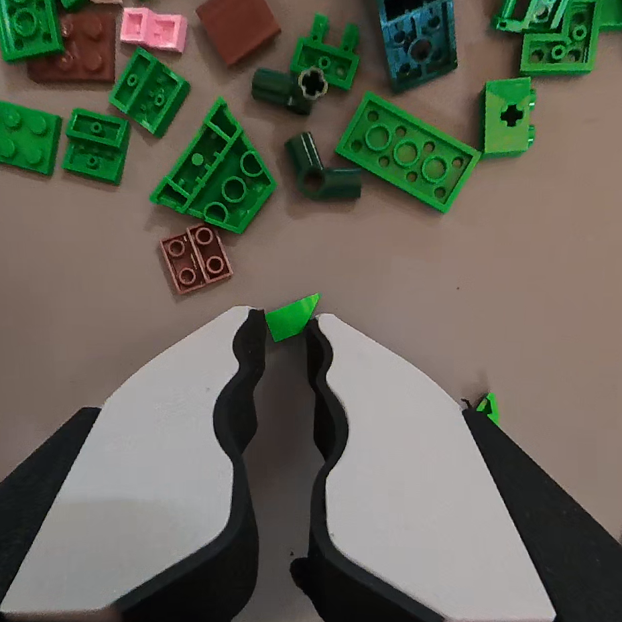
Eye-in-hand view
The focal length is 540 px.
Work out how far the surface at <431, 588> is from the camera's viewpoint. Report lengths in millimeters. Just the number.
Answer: 64
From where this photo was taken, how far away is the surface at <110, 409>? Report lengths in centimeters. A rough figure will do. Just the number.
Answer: 9
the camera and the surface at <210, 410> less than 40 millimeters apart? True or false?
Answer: False
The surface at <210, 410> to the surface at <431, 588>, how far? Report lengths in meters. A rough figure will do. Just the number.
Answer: 0.05
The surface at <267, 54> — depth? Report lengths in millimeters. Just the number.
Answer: 146
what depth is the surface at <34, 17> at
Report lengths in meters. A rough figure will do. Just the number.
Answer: 0.14
